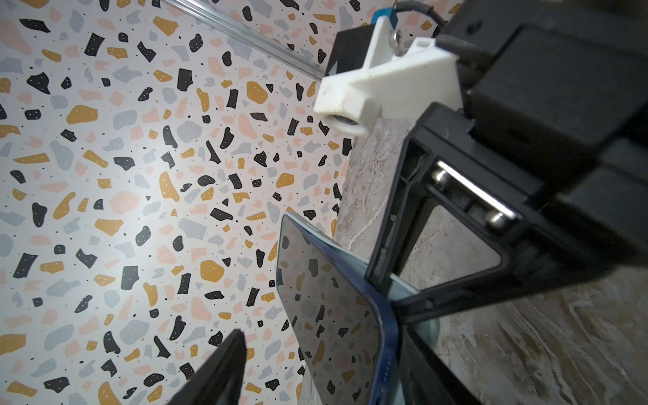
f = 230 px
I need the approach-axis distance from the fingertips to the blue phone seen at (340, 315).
About 1.4 cm, forward only.
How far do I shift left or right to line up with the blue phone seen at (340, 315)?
Something like 1.0 cm right.
